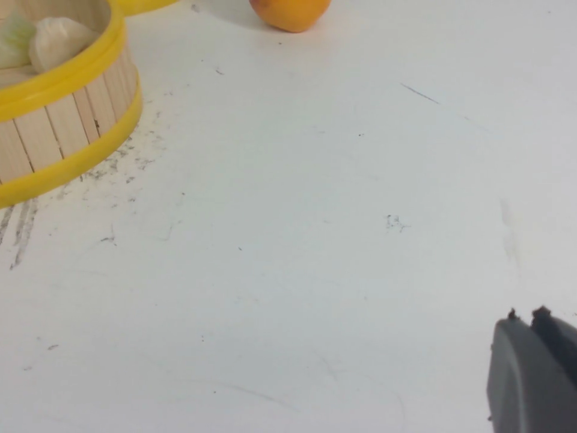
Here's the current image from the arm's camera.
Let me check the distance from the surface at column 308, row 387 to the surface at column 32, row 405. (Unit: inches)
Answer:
About 5 inches.
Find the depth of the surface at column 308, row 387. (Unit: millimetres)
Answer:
About 239 millimetres.
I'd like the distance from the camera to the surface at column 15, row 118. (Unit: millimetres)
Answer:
About 308 millimetres.
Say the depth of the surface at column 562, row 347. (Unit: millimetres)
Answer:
About 93 millimetres.
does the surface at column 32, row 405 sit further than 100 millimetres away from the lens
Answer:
Yes.
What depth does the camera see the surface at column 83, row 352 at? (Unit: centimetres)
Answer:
About 26 centimetres.
